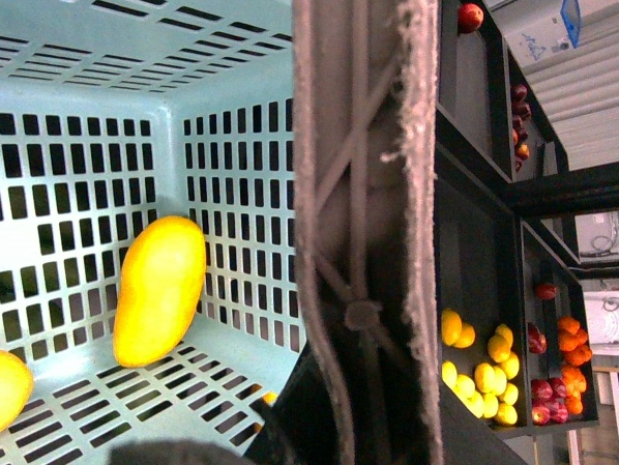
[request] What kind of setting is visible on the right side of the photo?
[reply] It appears to be a produce display with fruit sorted into dark compartments.
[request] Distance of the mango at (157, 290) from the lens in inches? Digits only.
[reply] 11.8
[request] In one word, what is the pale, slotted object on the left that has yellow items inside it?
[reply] Basket
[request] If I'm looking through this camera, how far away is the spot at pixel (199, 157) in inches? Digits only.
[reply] 13.1
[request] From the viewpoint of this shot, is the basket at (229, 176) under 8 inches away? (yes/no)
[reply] no
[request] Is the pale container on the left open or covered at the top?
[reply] Open at the top
